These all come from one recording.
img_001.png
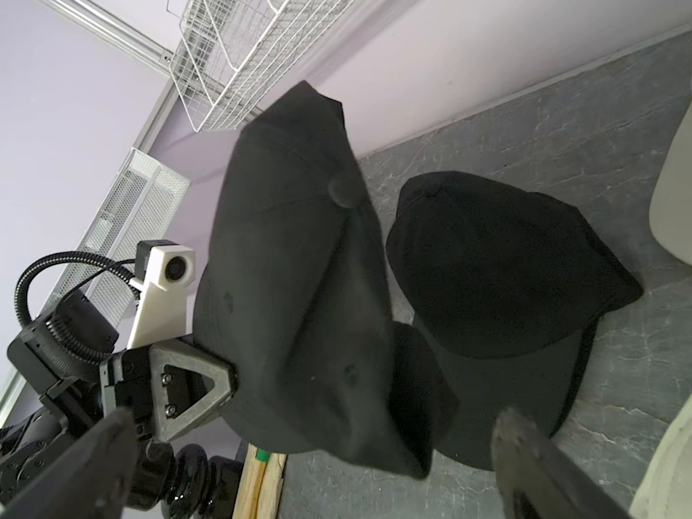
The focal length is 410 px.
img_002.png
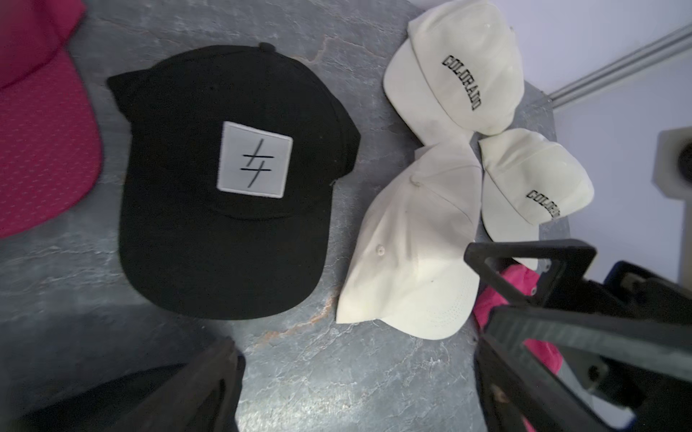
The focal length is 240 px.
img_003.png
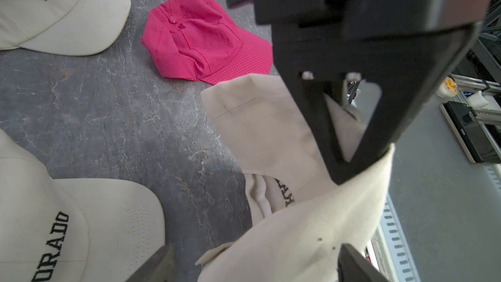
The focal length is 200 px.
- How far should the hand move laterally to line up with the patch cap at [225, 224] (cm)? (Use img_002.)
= left: 10.6
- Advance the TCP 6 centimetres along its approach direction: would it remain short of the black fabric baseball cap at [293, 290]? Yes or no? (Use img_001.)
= yes
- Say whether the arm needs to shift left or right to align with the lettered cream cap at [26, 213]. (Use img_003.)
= left
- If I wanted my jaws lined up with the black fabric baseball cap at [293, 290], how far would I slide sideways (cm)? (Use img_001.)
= left: 0.8
